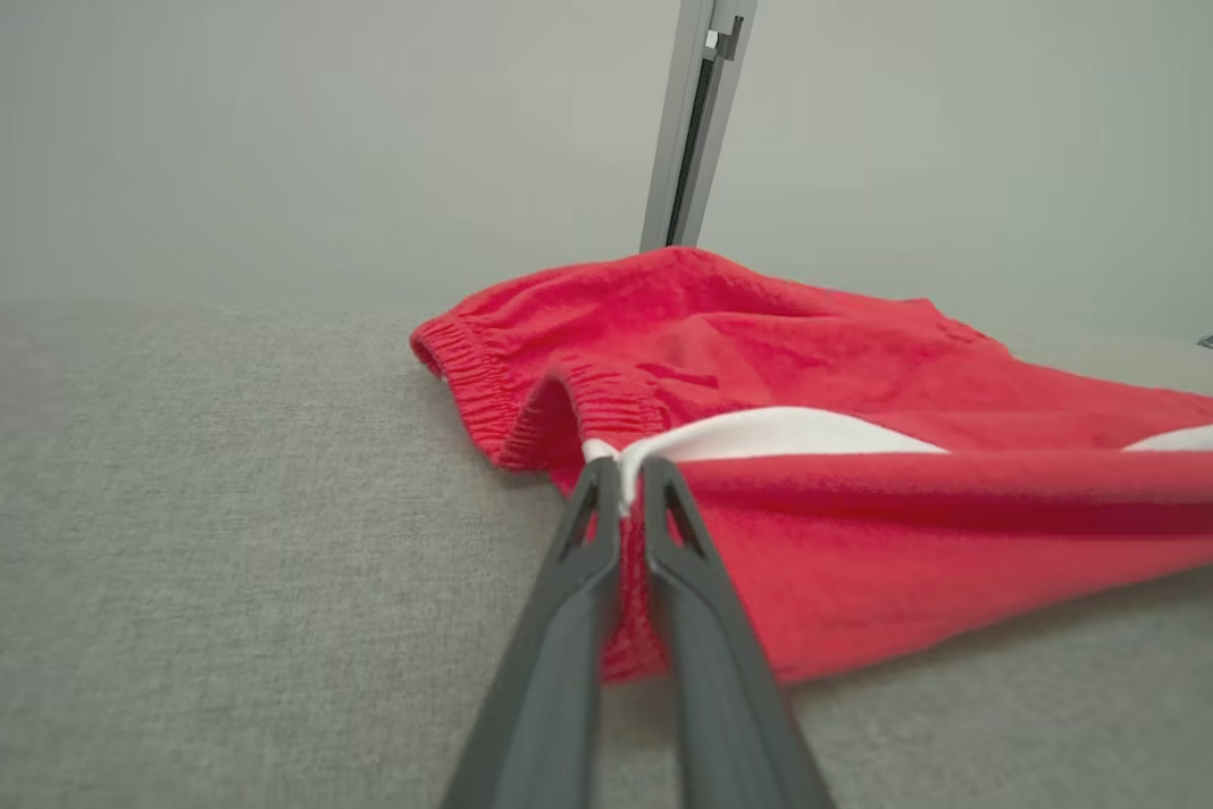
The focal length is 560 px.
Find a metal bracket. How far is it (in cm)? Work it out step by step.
Pixel: (687, 172)
Opposite edges: (662, 119), (724, 130)
Size in pixels = √((724 − 662)² + (130 − 119)²) = 63 px
True size ≈ 6.3 cm
Distance = focal length × true size / size in pixels = 560 × 6.3 / 63 = 56.0 cm
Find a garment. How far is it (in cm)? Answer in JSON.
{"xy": [778, 370], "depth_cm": 22.8}
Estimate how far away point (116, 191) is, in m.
0.47
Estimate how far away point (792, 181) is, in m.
0.60
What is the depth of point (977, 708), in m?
0.15
